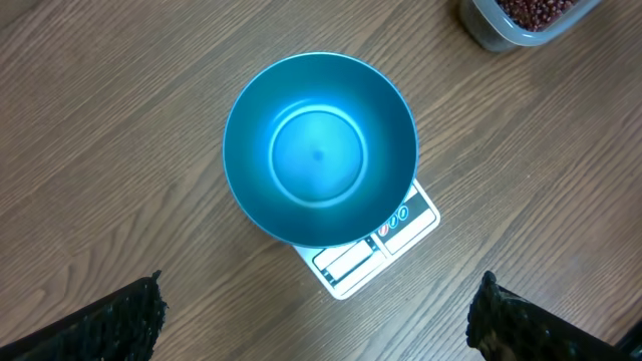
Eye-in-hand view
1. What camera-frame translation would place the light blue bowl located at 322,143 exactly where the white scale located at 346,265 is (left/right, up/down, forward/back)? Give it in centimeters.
2.7 to the right / 13.2 down / 1.9 forward
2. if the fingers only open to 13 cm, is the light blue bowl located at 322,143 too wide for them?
Yes.
